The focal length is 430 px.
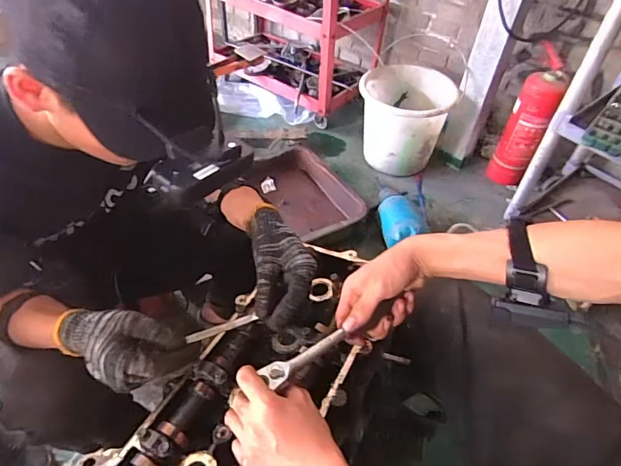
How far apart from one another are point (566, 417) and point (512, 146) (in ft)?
4.16

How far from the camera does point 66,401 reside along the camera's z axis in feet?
1.81

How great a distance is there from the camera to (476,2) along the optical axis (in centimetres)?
156.6

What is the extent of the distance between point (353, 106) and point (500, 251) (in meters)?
1.55

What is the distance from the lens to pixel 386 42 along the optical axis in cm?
183.3

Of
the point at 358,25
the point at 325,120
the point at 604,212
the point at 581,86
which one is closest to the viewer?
the point at 581,86

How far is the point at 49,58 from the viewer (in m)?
0.35

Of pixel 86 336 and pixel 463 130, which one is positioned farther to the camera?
pixel 463 130

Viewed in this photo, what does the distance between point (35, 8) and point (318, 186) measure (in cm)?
121.0

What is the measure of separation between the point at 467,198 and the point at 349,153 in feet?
1.64

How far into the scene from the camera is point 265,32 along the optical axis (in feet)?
7.33

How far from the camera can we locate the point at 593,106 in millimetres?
1177

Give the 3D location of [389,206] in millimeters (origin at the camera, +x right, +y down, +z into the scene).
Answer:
(247, -85, 1341)

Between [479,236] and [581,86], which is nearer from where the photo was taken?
[479,236]

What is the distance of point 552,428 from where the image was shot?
0.47m

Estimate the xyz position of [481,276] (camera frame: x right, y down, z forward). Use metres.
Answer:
(0.181, 0.045, 0.461)

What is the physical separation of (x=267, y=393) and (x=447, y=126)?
137.7cm

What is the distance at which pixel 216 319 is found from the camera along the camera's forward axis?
109.5 cm

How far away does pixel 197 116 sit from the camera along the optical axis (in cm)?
41.5

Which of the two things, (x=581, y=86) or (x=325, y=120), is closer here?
(x=581, y=86)

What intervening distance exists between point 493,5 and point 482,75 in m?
0.21

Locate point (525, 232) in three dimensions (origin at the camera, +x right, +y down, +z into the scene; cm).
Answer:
(21.6, -0.1, 43.6)

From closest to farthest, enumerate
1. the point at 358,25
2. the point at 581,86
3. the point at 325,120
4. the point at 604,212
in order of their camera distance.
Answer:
the point at 581,86 < the point at 604,212 < the point at 358,25 < the point at 325,120
